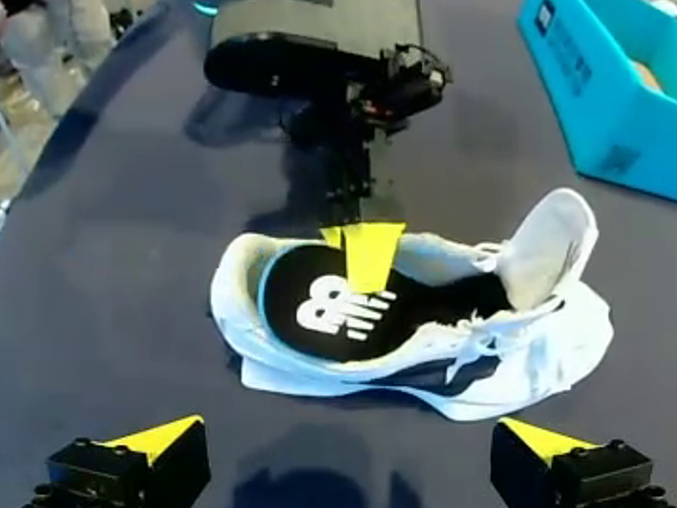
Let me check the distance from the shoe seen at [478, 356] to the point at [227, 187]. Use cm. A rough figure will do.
~26 centimetres
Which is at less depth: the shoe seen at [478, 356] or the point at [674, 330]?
the shoe seen at [478, 356]
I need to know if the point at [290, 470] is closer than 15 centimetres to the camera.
no
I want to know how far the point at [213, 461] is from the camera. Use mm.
~248 millimetres
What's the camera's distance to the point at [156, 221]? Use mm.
~342 millimetres
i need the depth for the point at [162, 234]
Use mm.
~335 millimetres
